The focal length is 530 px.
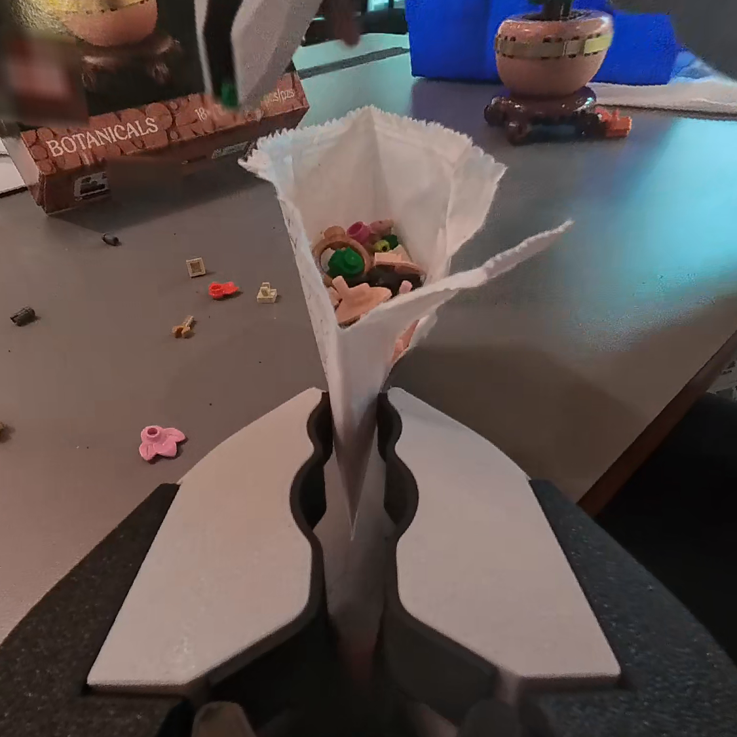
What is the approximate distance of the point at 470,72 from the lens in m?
0.609

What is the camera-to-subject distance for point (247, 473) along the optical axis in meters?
0.095

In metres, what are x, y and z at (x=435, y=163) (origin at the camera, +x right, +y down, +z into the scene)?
(0.017, -0.052, 0.146)

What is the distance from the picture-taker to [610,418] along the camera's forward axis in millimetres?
183

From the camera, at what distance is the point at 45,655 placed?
0.062 meters

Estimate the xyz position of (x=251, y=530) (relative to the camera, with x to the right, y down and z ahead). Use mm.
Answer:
(-19, 27, 82)

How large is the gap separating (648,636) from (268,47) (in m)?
0.208

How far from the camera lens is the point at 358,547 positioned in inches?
5.72

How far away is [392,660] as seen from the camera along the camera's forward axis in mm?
74

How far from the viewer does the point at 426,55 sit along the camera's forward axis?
0.622 m

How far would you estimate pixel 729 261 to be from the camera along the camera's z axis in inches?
10.56

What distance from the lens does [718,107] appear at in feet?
1.517

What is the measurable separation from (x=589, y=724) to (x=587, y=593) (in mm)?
19

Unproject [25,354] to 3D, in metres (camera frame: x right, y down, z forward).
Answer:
(-0.151, -0.004, 0.230)
